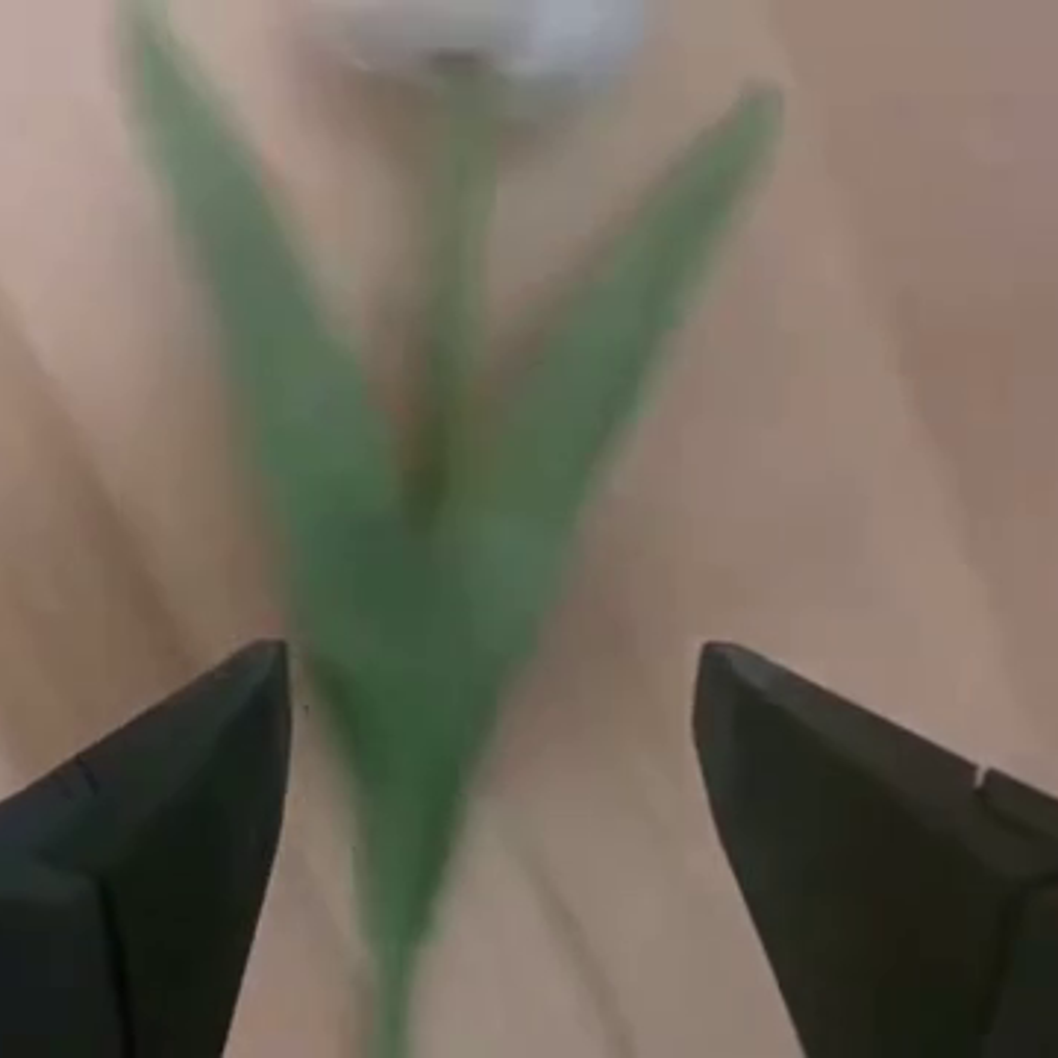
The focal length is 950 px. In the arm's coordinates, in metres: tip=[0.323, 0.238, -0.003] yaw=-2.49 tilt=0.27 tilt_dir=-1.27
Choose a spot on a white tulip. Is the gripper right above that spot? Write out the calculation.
White tulip: pixel (556, 45)
Going straight down, the gripper lands at: (480, 668)
Error right in the picture ≈ 0.008 m
Error up in the picture ≈ 0.072 m
Picture right, in the arm's axes = (cos(yaw), sin(yaw)) = (cos(-2.49), sin(-2.49)) = (-0.795, -0.606)
Picture up, in the arm's axes = (-sin(yaw), cos(yaw)) = (0.606, -0.795)
Move = error right × picture right + error up × picture up = 0.008 × (-0.795, -0.606) + 0.072 × (0.606, -0.795) = (0.037, -0.062) m
Goal = tip + move = (0.323, 0.238) + (0.037, -0.062) = (0.360, 0.176) m
Distance to move = √(0.037² + (-0.062)²) = 0.072 m
Lined up (within 0.02 m)? 0.072 ≥ 0.02, so no
